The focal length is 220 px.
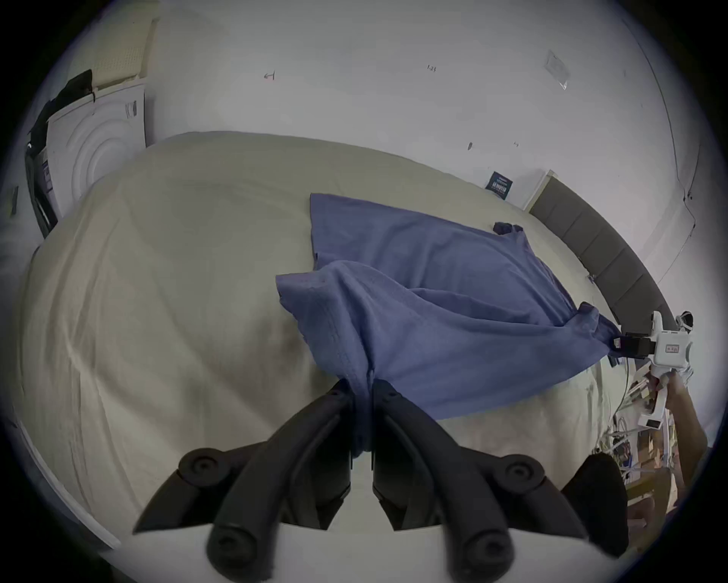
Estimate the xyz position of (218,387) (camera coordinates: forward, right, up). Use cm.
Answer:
(13.0, -11.2, -7.3)

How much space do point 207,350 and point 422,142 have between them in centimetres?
109.5

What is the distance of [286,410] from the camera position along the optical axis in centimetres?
13.6

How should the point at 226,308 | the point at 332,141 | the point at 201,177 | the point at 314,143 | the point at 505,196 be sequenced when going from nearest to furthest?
the point at 226,308 < the point at 201,177 < the point at 314,143 < the point at 332,141 < the point at 505,196

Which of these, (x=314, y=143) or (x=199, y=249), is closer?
(x=199, y=249)

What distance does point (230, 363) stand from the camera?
145mm

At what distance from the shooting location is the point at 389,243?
0.924 feet

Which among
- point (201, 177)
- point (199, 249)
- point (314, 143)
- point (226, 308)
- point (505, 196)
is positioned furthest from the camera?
point (505, 196)

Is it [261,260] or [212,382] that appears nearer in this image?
[212,382]

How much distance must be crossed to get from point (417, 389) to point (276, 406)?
0.109m

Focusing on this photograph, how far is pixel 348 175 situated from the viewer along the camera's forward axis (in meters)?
0.473

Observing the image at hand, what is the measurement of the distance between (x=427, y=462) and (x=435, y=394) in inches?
4.80

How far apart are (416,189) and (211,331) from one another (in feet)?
1.878

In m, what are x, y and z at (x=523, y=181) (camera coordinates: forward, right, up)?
(0.982, 0.991, 0.687)

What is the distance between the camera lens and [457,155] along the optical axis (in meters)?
0.883

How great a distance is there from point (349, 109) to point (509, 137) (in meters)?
0.847

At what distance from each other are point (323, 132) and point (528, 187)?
1.252m

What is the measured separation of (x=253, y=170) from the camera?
0.380 m

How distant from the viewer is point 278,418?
0.131m

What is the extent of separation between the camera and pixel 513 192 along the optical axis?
1.043m

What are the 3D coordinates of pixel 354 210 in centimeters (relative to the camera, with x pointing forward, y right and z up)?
(32.4, -1.5, 12.9)

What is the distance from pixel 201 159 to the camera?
383 mm

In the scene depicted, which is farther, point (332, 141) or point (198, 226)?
point (332, 141)
